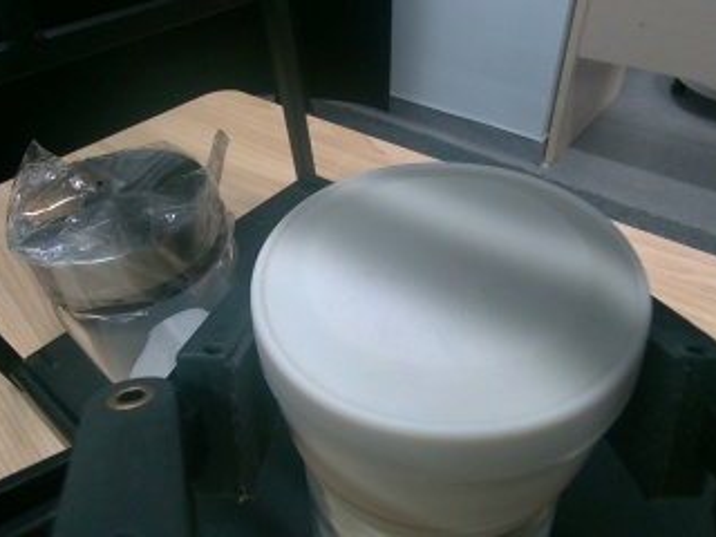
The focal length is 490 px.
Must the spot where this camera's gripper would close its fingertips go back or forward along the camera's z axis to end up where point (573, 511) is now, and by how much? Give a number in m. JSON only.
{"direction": "forward", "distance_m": 0.060}

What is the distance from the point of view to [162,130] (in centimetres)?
45.3

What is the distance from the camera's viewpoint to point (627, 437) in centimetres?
7.9

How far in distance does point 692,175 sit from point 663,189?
0.464 feet

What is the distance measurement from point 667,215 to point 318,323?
1566 mm

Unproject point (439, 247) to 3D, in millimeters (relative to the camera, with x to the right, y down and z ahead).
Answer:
(13, -3, 75)

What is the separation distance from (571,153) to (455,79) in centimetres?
46.6

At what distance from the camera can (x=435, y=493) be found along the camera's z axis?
2.38 inches

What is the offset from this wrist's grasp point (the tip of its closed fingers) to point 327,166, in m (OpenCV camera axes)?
(-0.038, -0.085, 0.266)

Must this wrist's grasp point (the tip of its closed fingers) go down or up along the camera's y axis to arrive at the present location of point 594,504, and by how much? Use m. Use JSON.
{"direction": "down", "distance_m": 0.080}

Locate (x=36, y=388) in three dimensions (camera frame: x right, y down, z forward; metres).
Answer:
(-0.148, 0.056, 0.233)

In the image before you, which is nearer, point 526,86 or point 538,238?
point 538,238

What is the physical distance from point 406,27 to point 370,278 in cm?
171.3

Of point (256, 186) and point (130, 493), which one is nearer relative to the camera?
point (130, 493)

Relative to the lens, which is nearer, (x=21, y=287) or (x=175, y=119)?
(x=21, y=287)

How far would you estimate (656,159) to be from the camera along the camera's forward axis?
1.556m

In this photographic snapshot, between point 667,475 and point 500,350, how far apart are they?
0.038 meters

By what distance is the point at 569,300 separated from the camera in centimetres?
6.6

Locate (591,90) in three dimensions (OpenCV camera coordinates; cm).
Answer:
(78.4, -59.6, 158.1)

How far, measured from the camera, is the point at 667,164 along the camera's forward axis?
153.0 centimetres

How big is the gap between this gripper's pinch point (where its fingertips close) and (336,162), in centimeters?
28.8

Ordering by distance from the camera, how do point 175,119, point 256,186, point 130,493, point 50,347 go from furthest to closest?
point 175,119
point 256,186
point 50,347
point 130,493

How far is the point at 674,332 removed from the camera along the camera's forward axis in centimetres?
7.3

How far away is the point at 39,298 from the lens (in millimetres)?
297

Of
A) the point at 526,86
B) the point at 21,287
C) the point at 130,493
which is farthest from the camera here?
the point at 526,86

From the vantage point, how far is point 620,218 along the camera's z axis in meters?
1.340

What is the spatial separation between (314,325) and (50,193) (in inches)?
4.27
